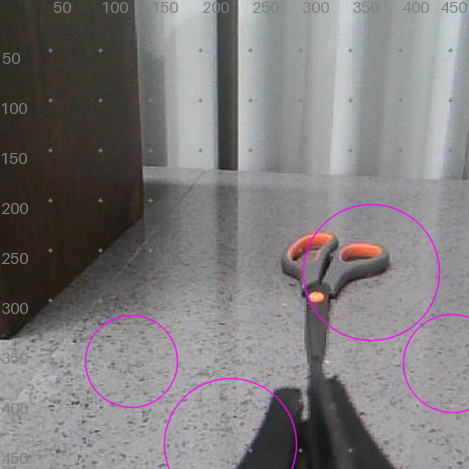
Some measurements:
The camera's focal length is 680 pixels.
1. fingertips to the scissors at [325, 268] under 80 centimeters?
Yes
